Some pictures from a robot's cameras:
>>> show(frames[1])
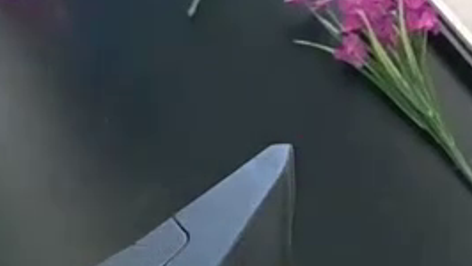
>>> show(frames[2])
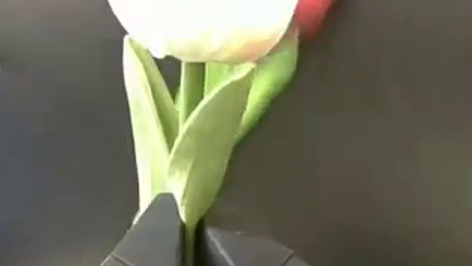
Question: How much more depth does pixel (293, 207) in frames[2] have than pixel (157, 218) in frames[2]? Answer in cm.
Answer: It's 13.3 centimetres farther away.

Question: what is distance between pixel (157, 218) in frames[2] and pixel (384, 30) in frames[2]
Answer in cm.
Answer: Straight line: 17.1 centimetres.

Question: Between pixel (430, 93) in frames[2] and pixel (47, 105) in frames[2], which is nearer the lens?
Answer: Pixel (430, 93) in frames[2] is closer to the camera.

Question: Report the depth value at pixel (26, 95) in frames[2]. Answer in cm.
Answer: Its depth is about 28.0 centimetres.

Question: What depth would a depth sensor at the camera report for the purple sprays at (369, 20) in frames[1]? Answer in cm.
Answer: Maybe 56.5 centimetres.

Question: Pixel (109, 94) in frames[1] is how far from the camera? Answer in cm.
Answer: It's 58.1 centimetres away.

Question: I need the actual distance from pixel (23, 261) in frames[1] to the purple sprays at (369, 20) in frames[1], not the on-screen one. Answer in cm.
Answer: That's roughly 36.9 centimetres.

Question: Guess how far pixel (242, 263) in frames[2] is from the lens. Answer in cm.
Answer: Around 7.3 centimetres.

